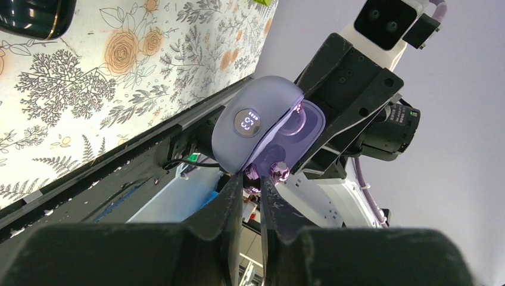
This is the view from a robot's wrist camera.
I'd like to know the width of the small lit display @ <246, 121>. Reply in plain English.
I'd estimate 15 millimetres.
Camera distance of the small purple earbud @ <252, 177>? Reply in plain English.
Approximately 149 millimetres.
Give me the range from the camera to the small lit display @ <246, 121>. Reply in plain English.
Somewhere near 140 millimetres.
